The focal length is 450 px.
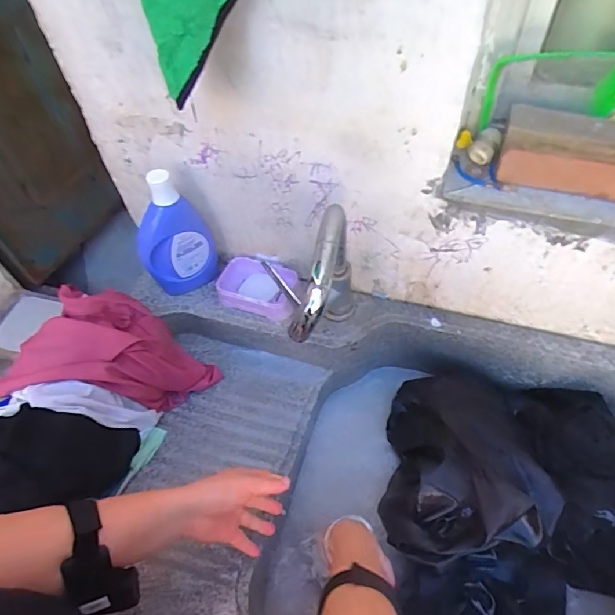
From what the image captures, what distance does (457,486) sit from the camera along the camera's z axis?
533 millimetres

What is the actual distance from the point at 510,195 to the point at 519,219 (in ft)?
0.120

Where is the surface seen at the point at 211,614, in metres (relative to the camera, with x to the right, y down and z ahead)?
(-0.105, 0.343, 0.497)

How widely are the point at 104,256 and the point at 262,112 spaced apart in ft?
4.946

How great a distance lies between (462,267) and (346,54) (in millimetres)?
319

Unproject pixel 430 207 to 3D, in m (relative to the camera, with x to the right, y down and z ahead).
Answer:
(0.161, -0.128, 0.574)

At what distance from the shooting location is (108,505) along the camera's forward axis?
0.430m

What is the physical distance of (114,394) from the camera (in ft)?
2.079

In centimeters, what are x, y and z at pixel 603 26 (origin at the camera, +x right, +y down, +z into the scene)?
(33.4, -31.6, 49.3)

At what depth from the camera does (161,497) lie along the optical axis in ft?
1.467

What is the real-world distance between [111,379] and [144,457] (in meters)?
0.121

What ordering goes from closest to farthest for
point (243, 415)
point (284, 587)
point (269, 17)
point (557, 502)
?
1. point (269, 17)
2. point (557, 502)
3. point (284, 587)
4. point (243, 415)

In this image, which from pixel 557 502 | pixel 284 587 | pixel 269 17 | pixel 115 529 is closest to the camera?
pixel 115 529

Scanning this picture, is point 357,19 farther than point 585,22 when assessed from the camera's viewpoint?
No

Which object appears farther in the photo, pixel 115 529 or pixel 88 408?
pixel 88 408

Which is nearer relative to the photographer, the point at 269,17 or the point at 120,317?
the point at 269,17

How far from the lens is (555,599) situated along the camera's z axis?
1.857ft

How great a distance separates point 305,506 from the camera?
691 mm

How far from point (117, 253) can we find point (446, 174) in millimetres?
1615

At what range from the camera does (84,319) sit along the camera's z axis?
2.104 feet

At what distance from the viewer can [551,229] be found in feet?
1.753

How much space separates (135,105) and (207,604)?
0.633 m

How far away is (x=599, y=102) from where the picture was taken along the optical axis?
20.05 inches
